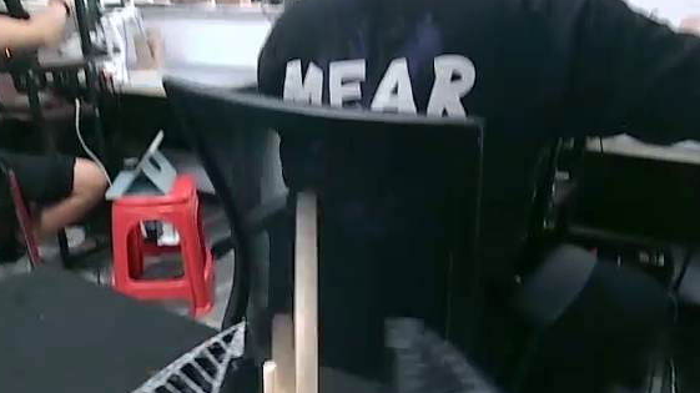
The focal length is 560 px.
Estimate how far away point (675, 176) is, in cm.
122.9
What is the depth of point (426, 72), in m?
0.62
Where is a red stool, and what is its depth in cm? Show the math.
Pixel: (175, 208)
Edges: (112, 248), (205, 245)
Size in the image = √((205 - 112)² + (248 - 245)²) = 93 px
Actual size ≈ 27.2 cm
Distance = focal length × actual size / size in the image = 560 × 27.2 / 93 = 163.8 cm
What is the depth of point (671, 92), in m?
0.53
